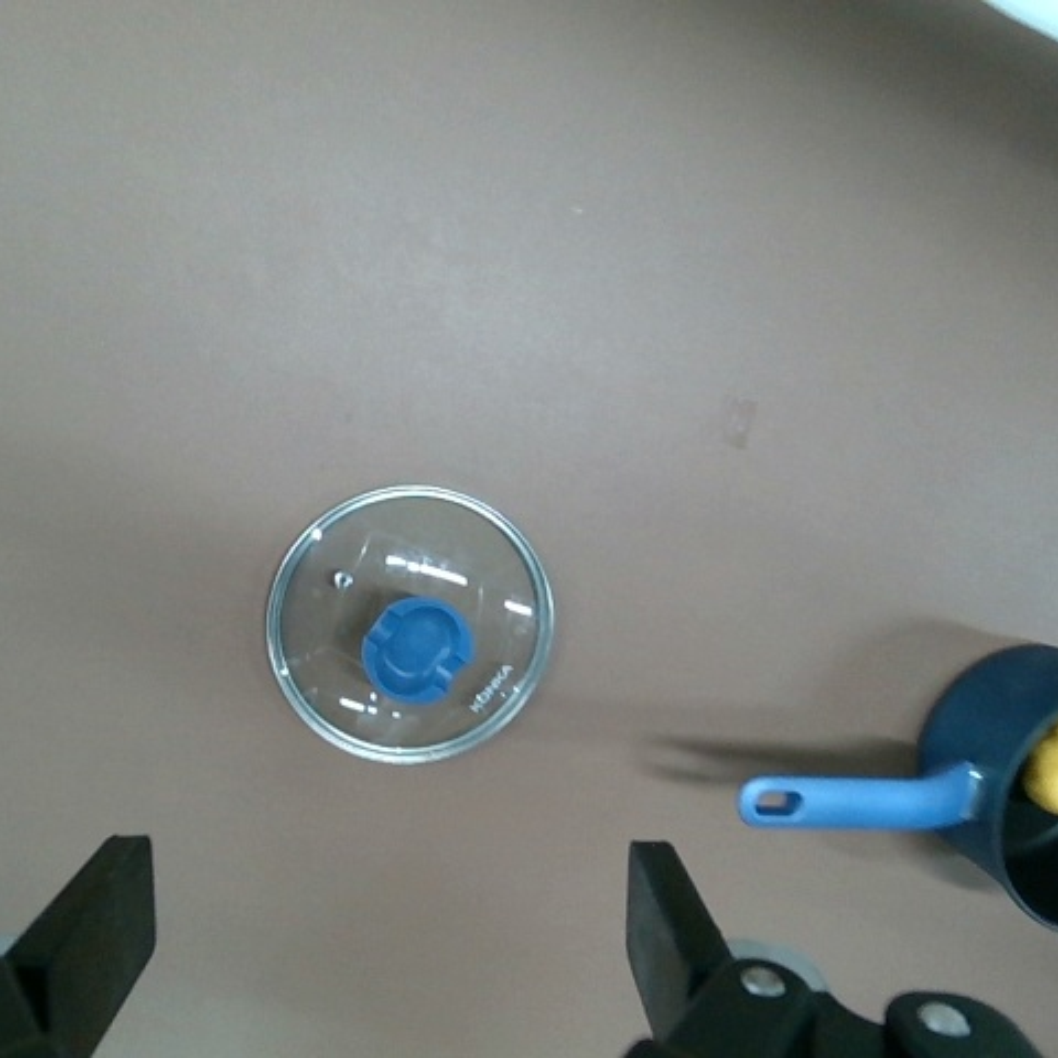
Does the blue knob at pixel x=419, y=644 stretch wider than 3 cm?
yes
Could you work out the distance between the blue knob at pixel x=419, y=644 and the handle at pixel x=929, y=803 in cm?
30.1 cm
